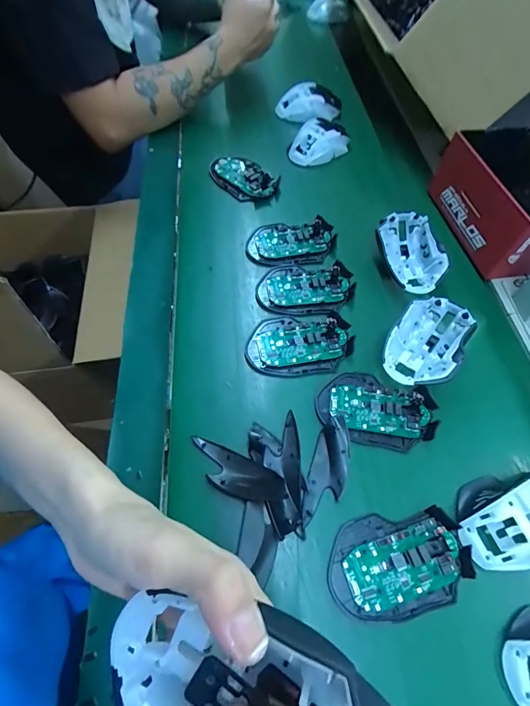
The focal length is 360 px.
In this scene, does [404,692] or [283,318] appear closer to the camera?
[404,692]

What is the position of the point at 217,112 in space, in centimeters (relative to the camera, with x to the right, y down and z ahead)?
(-8.1, -41.2, 61.7)

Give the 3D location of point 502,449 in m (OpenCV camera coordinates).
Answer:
(0.269, 0.109, 0.407)

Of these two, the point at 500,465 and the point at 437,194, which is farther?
the point at 437,194

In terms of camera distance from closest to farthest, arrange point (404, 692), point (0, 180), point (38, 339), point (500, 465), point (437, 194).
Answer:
1. point (404, 692)
2. point (500, 465)
3. point (38, 339)
4. point (437, 194)
5. point (0, 180)

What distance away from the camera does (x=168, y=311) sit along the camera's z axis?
0.415m

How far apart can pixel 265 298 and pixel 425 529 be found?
279 mm

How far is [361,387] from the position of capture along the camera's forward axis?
0.367 meters

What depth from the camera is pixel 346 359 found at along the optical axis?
0.390 m

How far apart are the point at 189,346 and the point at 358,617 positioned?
299mm

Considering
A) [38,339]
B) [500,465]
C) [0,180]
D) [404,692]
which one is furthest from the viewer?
[0,180]

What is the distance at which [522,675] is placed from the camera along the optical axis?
258mm

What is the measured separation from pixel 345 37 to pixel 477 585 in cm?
109.9

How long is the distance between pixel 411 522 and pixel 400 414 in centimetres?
9.7

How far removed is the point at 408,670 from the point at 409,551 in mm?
77

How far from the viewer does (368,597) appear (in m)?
0.278

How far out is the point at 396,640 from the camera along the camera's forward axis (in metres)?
0.270

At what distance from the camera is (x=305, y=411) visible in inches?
14.05

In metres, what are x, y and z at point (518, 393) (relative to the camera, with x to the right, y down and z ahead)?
(0.293, 0.047, 0.415)

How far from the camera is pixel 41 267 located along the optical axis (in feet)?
2.533

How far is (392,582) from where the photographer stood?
0.283 meters

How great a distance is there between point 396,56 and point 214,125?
298 millimetres

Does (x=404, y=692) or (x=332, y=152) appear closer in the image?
(x=404, y=692)
